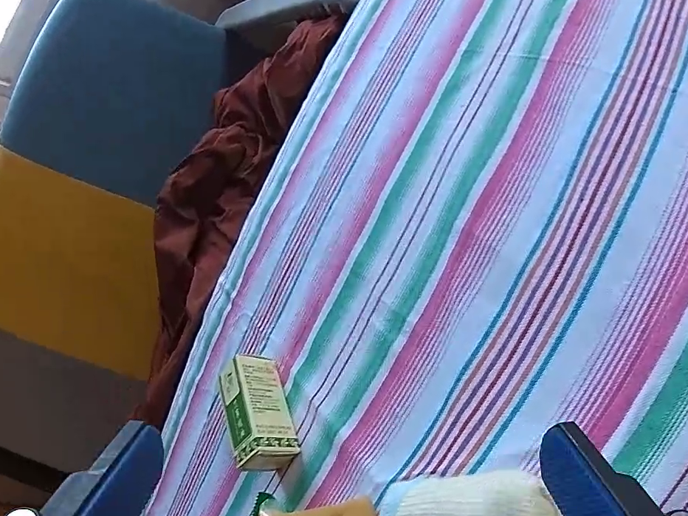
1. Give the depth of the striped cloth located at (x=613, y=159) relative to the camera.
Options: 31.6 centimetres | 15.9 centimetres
15.9 centimetres
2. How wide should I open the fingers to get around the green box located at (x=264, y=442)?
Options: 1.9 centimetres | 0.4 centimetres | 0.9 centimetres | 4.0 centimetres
4.0 centimetres
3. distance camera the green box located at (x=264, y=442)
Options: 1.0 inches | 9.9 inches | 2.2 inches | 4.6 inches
9.9 inches
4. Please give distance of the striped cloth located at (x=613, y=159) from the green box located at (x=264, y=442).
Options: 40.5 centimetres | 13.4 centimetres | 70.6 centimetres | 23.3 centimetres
23.3 centimetres
